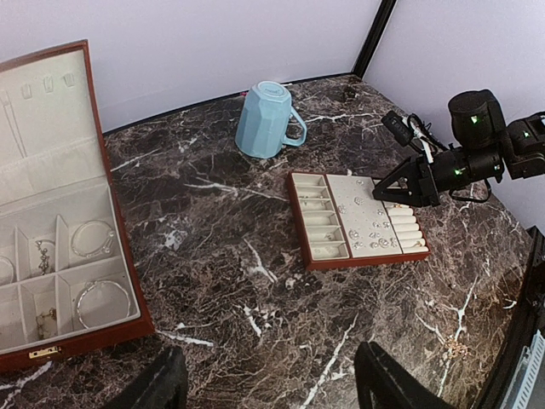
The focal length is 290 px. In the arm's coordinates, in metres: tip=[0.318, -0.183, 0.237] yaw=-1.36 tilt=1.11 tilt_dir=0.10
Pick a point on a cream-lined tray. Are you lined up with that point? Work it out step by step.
Cream-lined tray: at (349, 229)
Going straight down, the gripper lands at: (224, 390)
Error right in the picture ≈ 0.160 m
Error up in the picture ≈ 0.210 m
Picture right, in the arm's axes = (cos(yaw), sin(yaw)) = (cos(-1.36), sin(-1.36)) = (0.209, -0.978)
Picture up, in the arm's axes = (-sin(yaw), cos(yaw)) = (0.978, 0.209)
Move = error right × picture right + error up × picture up = 0.160 × (0.209, -0.978) + 0.210 × (0.978, 0.209) = (0.239, -0.113) m
Target = tip + move = (0.318, -0.183) + (0.239, -0.113) = (0.557, -0.296) m
Length of the move = √(0.239² + (-0.113)²) = 0.264 m
Lined up (within 0.02 m)? 0.264 ≥ 0.02, so no
